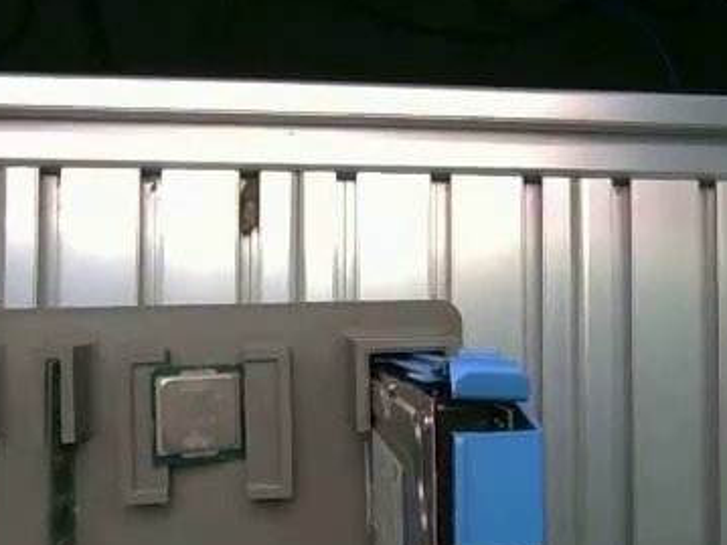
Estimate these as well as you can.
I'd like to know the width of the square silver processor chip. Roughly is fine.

0.03m

